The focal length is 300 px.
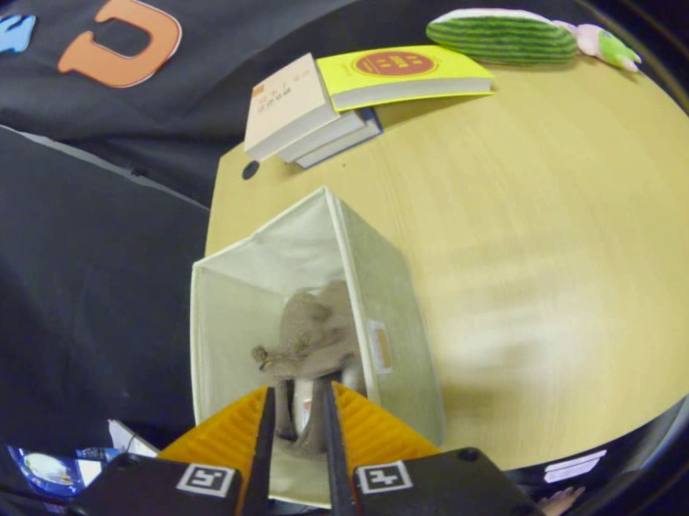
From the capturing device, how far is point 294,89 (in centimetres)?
46.1

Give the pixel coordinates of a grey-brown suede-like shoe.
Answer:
(313, 336)

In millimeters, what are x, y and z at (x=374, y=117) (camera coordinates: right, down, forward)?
(60, -277, 467)

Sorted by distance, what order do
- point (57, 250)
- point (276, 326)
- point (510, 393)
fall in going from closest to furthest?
point (510, 393) → point (276, 326) → point (57, 250)

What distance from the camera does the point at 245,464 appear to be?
0.069 metres

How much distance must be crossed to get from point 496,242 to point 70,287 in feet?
3.361

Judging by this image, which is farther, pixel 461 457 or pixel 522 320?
pixel 522 320

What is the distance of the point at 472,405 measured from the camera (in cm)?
26.7

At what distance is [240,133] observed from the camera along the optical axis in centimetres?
77.2

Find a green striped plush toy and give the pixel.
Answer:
(505, 34)

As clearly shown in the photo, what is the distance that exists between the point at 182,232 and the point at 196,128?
16.22 inches

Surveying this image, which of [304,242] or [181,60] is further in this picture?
[181,60]

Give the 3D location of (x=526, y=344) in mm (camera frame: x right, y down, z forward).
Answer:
(195, 97, 263)

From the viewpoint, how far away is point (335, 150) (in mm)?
512

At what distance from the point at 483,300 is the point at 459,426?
162 mm

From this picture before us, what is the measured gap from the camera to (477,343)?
29.4cm

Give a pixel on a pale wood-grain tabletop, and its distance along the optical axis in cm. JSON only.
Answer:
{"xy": [553, 237], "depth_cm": 28.3}

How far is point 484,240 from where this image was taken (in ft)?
1.088

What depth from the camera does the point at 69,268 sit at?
60.8 centimetres

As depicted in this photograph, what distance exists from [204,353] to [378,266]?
0.196 m
